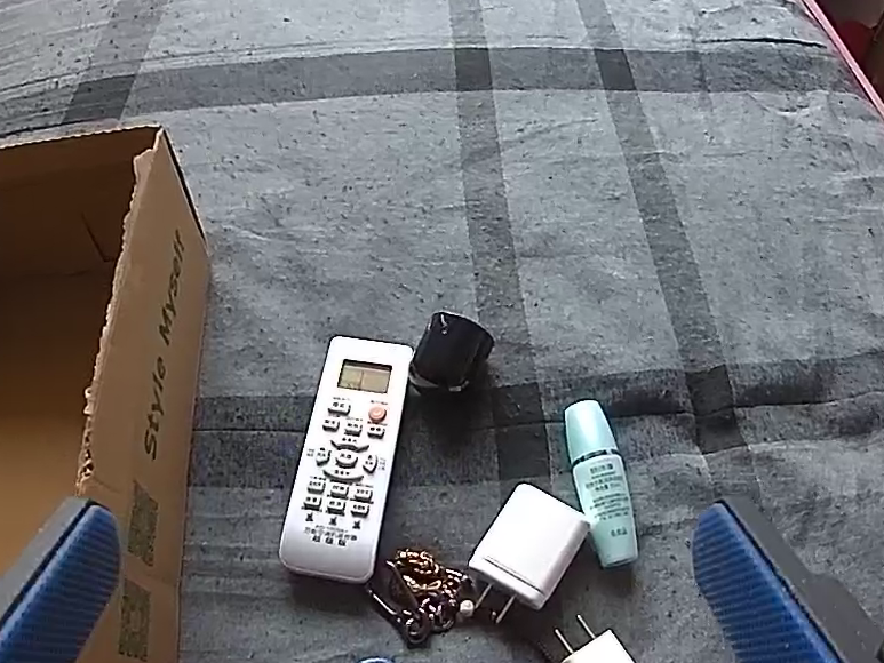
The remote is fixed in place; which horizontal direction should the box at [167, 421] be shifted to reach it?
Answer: Right.
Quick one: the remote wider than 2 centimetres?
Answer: Yes.
